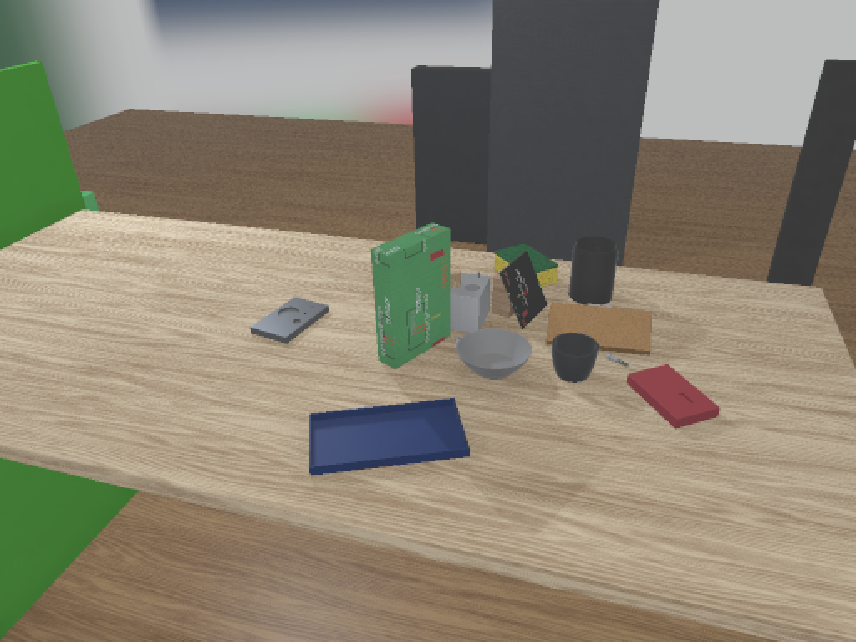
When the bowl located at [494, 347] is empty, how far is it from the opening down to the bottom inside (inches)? 1.3
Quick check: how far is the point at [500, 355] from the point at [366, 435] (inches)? 10.7
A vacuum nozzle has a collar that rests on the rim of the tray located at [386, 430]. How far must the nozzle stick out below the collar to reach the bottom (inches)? 0.5
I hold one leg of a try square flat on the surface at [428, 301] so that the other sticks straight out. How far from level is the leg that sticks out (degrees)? 0
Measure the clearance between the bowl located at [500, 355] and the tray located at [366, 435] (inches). 2.4
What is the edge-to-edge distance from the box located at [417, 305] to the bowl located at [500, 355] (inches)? 2.1
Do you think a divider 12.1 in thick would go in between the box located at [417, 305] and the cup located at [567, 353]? Nope.
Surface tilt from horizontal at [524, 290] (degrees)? 64
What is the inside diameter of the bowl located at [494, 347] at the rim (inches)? 4.3
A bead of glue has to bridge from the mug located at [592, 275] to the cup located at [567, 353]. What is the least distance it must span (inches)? 7.3
